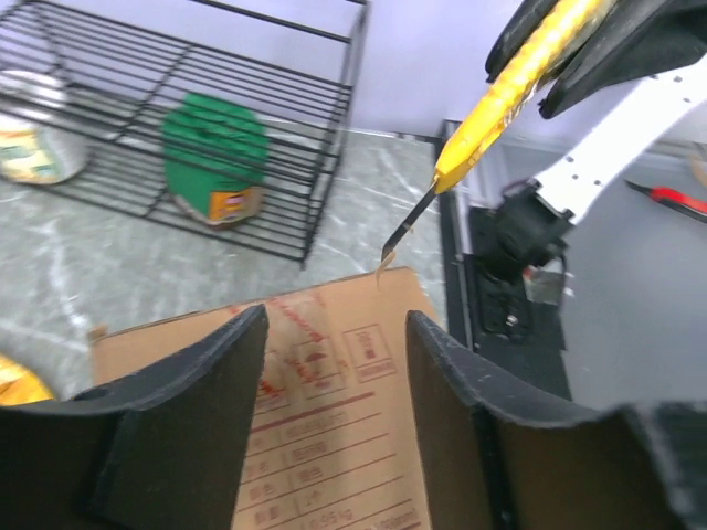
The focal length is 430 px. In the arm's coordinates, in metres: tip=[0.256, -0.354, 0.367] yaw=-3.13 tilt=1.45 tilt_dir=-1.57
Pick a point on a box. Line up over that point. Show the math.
Box: pixel (333, 460)
Going straight down, the gripper lands at: (320, 391)
Error right in the image ≈ 0.008 m
Error up in the image ≈ -0.033 m
Image right, in the arm's axes = (cos(yaw), sin(yaw)) = (cos(-3.13), sin(-3.13)) = (-1.000, -0.012)
Image up, in the arm's axes = (-sin(yaw), cos(yaw)) = (0.012, -1.000)
Move = error right * image right + error up * image up = 0.008 * (-1.000, -0.012) + (-0.033) * (0.012, -1.000) = (-0.008, 0.033) m
Target = tip + move = (0.256, -0.354) + (-0.008, 0.033) = (0.248, -0.321) m
Length of the move = sqrt((-0.008)^2 + 0.033^2) = 0.034 m
Lined up to begin with (within 0.02 m)? 0.034 >= 0.02, so no
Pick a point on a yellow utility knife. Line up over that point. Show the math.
Yellow utility knife: pixel (570, 22)
Going straight down, the gripper lands at: (320, 391)
Error right in the image ≈ 0.049 m
Error up in the image ≈ 0.041 m
Image right, in the arm's axes = (cos(yaw), sin(yaw)) = (cos(-3.13), sin(-3.13)) = (-1.000, -0.012)
Image up, in the arm's axes = (-sin(yaw), cos(yaw)) = (0.012, -1.000)
Move = error right * image right + error up * image up = 0.049 * (-1.000, -0.012) + 0.041 * (0.012, -1.000) = (-0.049, -0.042) m
Target = tip + move = (0.256, -0.354) + (-0.049, -0.042) = (0.207, -0.396) m
Length of the move = sqrt((-0.049)^2 + (-0.042)^2) = 0.065 m
Lined up to begin with (within 0.02 m)? 0.065 >= 0.02, so no
